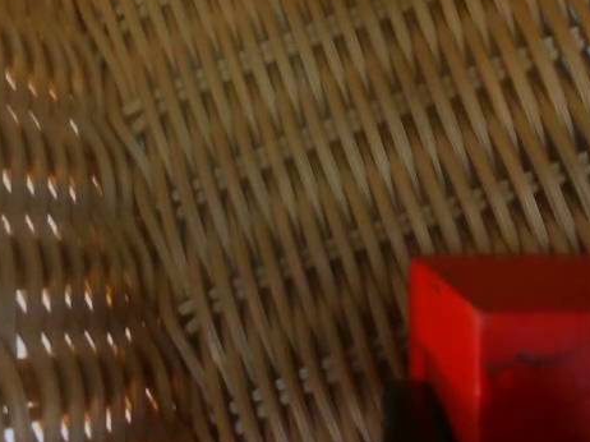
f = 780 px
est. distance the spot at pixel (505, 220) to the red cube at (570, 383) (centimeters):
7.7
the spot at pixel (107, 99) distance from lens (centimeters):
18.1
measured depth of the red cube at (570, 383) (centimeters):
8.5
3D dist the spot at pixel (151, 360) to the spot at pixel (107, 99) (centimeters):
6.2
